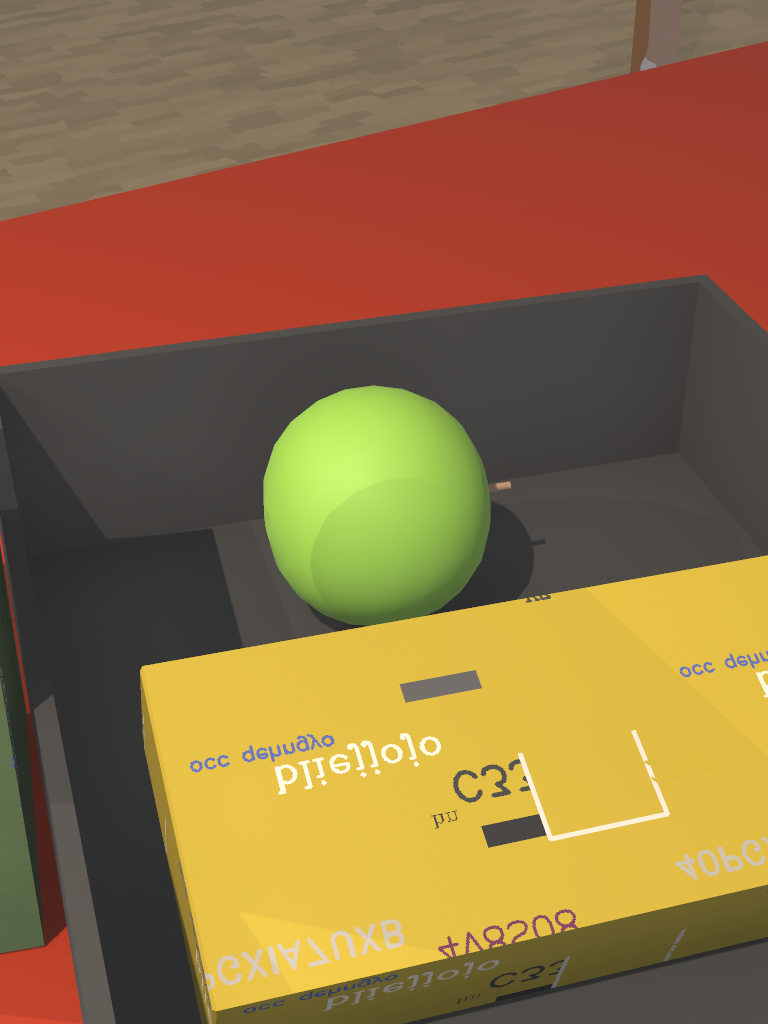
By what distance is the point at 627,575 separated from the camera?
21.90 inches

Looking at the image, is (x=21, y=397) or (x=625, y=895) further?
(x=21, y=397)

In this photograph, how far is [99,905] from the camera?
43.2 cm

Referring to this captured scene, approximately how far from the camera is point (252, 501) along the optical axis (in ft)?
1.90

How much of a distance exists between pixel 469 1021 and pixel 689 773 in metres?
0.08

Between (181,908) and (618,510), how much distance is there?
253 mm

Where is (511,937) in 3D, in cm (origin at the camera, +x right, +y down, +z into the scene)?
(3.0, 9.9, 37.6)

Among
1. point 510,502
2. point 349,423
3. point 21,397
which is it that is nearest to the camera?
point 349,423

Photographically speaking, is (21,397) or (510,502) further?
(510,502)

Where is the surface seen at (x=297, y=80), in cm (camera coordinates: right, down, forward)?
(-19.8, -98.8, 371.8)

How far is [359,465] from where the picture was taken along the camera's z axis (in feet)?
1.59

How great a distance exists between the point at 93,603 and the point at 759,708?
23.0cm

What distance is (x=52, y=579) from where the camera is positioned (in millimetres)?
553

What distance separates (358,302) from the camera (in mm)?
736

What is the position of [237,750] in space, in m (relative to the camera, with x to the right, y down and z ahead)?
(-0.036, 0.059, 0.399)

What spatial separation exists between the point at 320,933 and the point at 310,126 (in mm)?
3239

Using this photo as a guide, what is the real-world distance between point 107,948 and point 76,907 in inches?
3.51

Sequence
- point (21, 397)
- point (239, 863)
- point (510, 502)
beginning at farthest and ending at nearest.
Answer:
point (510, 502)
point (21, 397)
point (239, 863)

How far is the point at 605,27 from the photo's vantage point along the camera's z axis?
405.2cm

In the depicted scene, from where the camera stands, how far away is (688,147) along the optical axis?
35.23 inches

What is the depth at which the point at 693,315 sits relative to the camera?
0.59 metres

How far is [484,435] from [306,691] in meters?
0.20

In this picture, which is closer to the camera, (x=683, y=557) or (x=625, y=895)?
(x=625, y=895)
